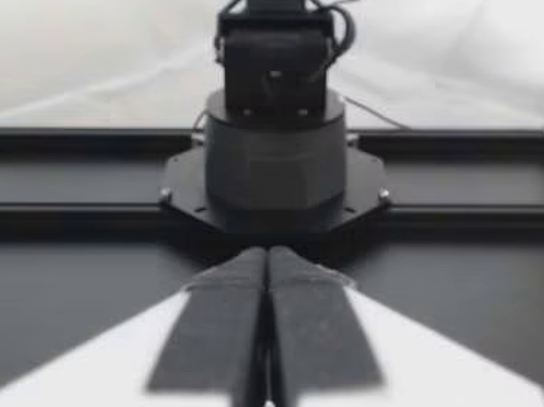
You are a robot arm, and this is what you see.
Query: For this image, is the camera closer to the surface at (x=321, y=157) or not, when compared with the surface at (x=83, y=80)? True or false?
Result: true
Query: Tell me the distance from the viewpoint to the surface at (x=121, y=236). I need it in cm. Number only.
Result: 78.5
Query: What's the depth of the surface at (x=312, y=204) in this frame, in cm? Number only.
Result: 76.9
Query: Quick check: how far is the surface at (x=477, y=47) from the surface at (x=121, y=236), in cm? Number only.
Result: 46.5
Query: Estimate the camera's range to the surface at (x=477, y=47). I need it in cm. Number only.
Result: 101.3
